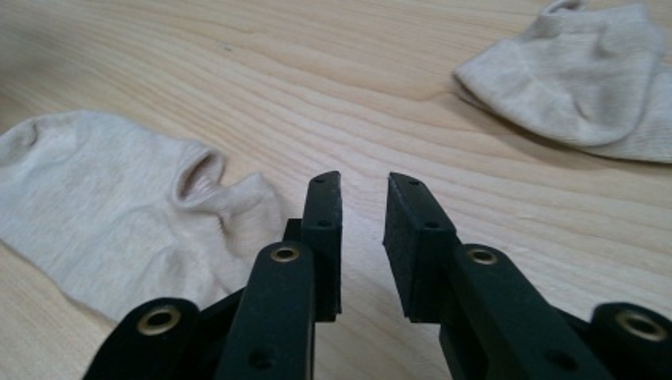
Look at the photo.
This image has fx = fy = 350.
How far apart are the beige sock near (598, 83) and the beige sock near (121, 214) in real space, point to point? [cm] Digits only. 21.6
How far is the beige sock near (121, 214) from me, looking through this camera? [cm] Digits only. 15.7
